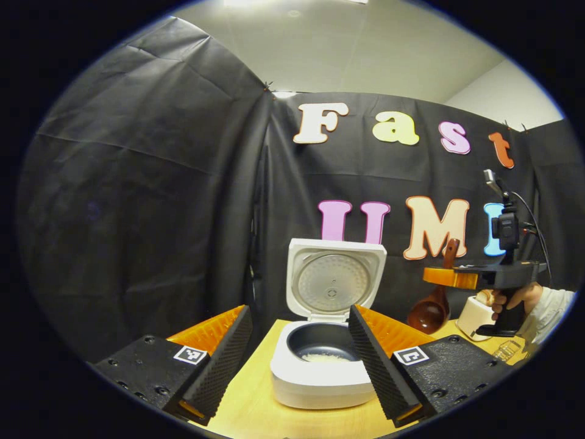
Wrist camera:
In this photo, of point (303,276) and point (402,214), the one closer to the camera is point (303,276).
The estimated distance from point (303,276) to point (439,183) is 74.8 centimeters.
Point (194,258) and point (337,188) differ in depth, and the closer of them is point (194,258).
